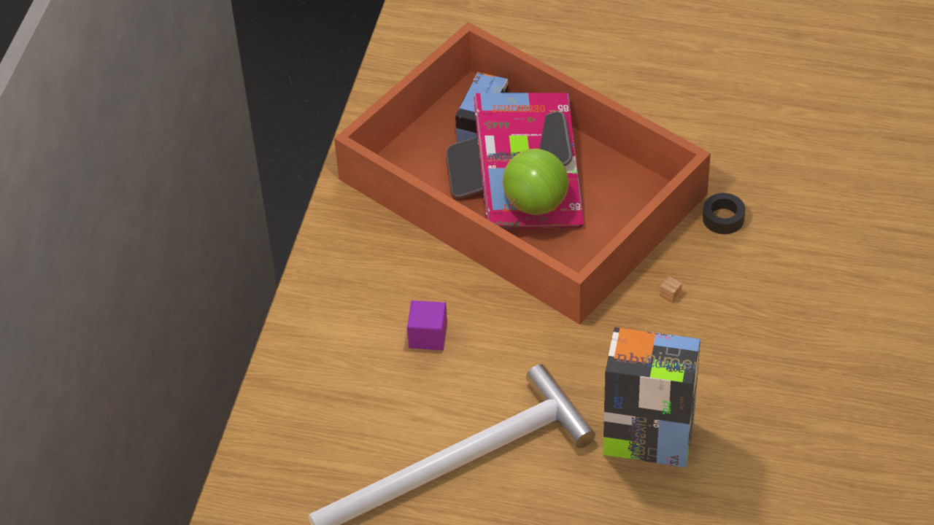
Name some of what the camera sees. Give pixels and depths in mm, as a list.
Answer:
- hammer [468,450]: 2386 mm

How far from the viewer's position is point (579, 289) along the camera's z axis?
247.5cm

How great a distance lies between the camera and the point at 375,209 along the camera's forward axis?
104.47 inches

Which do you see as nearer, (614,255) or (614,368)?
(614,368)

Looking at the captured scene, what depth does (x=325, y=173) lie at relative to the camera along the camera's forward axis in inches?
106.11

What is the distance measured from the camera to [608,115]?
2662mm

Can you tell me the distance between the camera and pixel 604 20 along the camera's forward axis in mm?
2858

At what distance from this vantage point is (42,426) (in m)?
2.75

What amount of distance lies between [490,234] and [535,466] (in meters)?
0.30

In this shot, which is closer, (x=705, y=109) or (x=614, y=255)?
(x=614, y=255)

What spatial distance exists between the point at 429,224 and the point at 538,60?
26.8 cm

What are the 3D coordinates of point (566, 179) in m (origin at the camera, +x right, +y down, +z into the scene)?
(0.119, -0.100, 2.551)

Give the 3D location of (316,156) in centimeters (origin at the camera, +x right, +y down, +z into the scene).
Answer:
(-28.1, -19.8, 399.6)

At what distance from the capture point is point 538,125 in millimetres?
2636

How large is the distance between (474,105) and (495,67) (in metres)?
0.14

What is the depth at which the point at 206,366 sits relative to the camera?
342.4 centimetres

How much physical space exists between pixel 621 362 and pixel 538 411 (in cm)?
16.1

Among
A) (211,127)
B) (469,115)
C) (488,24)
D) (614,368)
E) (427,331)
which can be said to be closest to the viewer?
(614,368)
